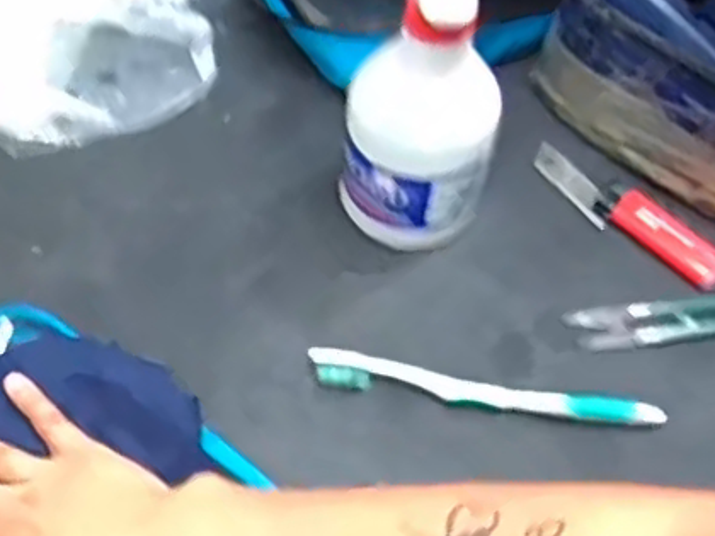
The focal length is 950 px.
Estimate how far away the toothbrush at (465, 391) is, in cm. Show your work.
Edges: (311, 364), (666, 418)
Real size across the line of sight ≈ 18.7 cm
Apparent size = sqrt((666 - 311)^2 + (418 - 364)^2) = 359 px
Depth = focal length * real size / apparent size = 950 * 18.7 / 359 = 49.5 cm
